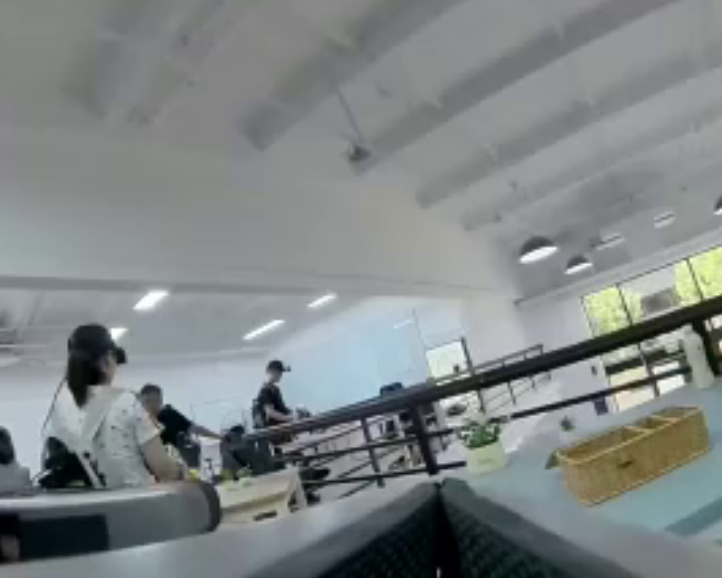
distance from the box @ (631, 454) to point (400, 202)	500 centimetres.
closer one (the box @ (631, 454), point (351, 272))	The box @ (631, 454).
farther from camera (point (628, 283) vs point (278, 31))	Point (628, 283).
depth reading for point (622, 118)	433 centimetres.
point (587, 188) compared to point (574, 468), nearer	Point (574, 468).
